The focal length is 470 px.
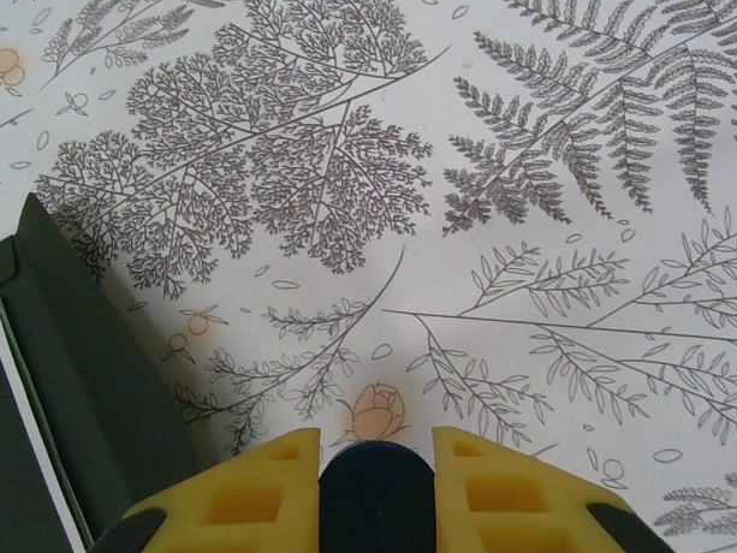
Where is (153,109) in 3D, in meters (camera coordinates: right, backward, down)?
(-0.079, -0.171, -0.061)

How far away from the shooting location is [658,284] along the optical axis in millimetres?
146

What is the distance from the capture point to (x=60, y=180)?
17.1cm

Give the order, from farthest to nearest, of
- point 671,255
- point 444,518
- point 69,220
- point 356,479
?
1. point 69,220
2. point 671,255
3. point 356,479
4. point 444,518

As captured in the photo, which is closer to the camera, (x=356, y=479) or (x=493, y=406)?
(x=356, y=479)

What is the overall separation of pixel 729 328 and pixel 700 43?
0.308 ft

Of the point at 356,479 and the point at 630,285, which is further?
the point at 630,285

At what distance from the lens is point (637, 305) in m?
0.146

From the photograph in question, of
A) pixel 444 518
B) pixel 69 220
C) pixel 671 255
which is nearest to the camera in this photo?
pixel 444 518

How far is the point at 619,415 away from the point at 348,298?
9.2cm

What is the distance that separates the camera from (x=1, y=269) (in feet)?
0.549

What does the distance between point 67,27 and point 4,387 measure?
0.136 metres

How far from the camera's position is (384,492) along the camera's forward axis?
0.088 meters

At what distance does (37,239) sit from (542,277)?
0.567 ft

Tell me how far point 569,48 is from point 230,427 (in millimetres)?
170

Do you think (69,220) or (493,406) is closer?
(493,406)

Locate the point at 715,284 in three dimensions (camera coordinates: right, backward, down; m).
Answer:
(0.108, -0.144, 0.002)

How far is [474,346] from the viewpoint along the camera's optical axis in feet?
0.490

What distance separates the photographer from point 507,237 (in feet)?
0.500

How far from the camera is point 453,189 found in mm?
156

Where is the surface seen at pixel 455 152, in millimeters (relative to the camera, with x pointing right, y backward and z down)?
(29, -158, -42)

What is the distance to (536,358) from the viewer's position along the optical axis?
0.482 feet

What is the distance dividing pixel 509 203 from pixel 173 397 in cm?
12.8
